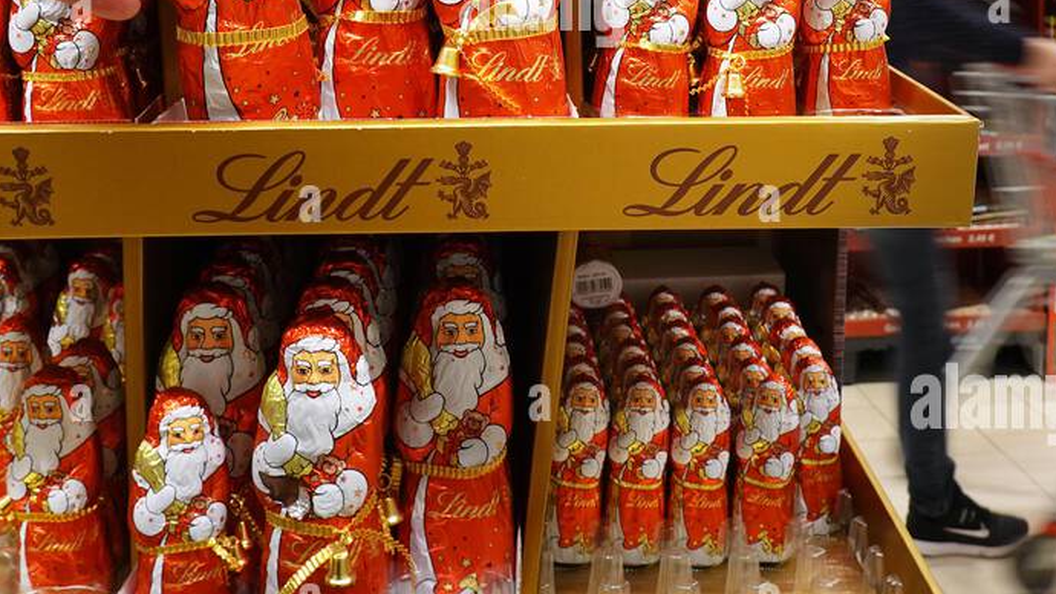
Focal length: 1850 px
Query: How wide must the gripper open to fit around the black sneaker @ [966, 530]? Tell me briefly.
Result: The width of the black sneaker @ [966, 530] is 0.12 m.
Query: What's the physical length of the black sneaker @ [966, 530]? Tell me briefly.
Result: Tip to tip, the black sneaker @ [966, 530] measures about 0.26 m.
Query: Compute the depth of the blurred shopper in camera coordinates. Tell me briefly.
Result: In this image, the depth of the blurred shopper is roughly 3.53 m.
